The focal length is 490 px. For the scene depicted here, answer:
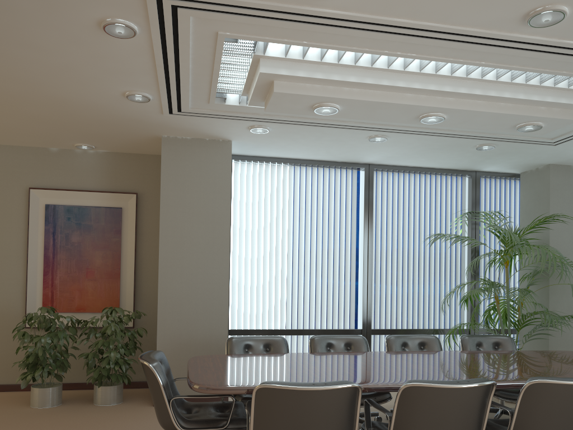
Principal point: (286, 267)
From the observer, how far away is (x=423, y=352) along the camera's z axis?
4852mm

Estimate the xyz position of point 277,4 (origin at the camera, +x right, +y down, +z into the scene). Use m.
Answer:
(-0.05, -1.52, 2.85)

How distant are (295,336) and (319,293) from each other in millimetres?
666

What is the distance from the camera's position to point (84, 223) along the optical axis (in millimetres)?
6241

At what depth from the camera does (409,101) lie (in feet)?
12.9

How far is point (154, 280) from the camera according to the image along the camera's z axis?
253 inches

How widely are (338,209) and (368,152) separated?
0.96 meters

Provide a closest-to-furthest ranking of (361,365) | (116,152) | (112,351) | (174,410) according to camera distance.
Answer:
(174,410), (361,365), (112,351), (116,152)

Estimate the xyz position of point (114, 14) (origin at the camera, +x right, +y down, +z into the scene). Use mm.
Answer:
(-1047, -1541, 3011)

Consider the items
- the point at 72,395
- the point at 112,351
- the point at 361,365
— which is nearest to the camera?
the point at 361,365

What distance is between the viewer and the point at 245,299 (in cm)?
650

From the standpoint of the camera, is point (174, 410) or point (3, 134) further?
point (3, 134)

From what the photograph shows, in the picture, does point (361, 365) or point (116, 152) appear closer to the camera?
point (361, 365)

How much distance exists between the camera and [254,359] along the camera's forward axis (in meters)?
4.23

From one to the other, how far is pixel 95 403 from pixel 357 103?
166 inches

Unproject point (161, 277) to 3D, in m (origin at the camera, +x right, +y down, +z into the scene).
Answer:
(-1.40, 0.12, 5.55)

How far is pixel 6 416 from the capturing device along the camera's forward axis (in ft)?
16.5

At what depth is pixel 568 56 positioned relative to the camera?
3.43 m

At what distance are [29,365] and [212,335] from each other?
78.1 inches

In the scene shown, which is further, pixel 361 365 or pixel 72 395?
pixel 72 395

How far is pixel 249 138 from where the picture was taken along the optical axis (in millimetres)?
5635

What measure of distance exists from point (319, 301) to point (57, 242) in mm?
3442

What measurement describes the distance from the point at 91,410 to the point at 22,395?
1229 mm
